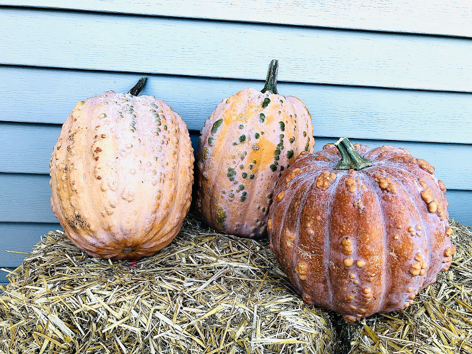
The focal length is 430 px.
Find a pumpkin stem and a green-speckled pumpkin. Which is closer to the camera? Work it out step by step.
Pumpkin stem: at (350, 156), depth ≈ 70.5 cm
Green-speckled pumpkin: at (249, 155), depth ≈ 79.9 cm
Comparison: 70.5 < 79.9
Closer: pumpkin stem
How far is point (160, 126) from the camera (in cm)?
77.0
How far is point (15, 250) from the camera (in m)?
1.05
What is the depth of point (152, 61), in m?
0.91
